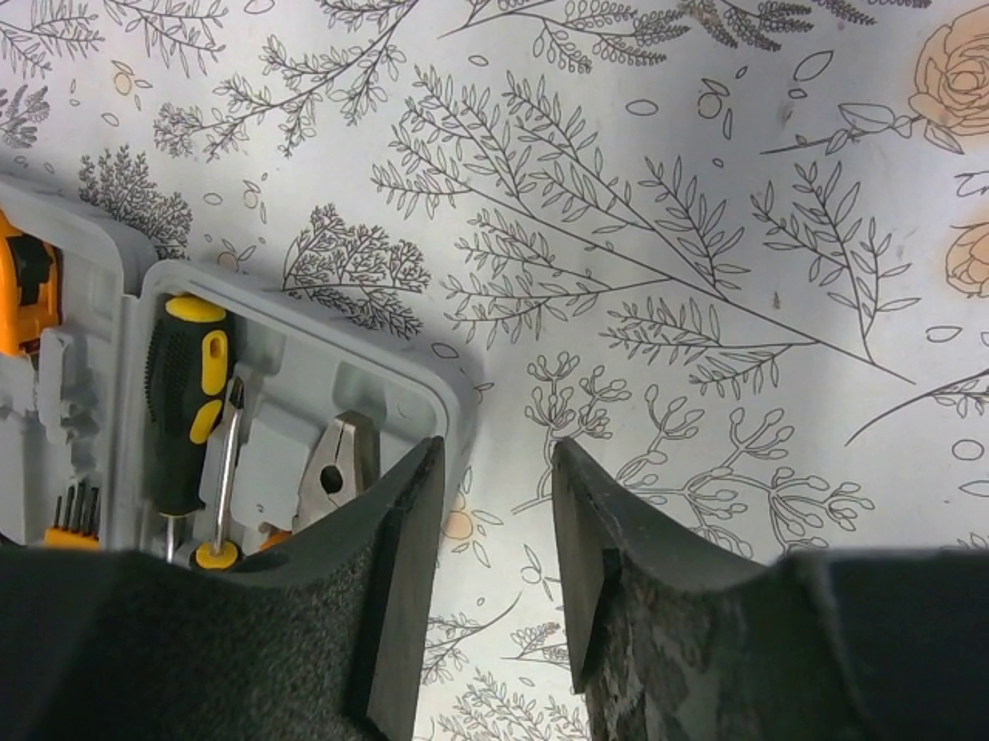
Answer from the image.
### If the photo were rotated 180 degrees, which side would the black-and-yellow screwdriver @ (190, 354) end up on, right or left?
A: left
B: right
B

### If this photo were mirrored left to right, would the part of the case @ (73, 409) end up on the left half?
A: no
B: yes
A

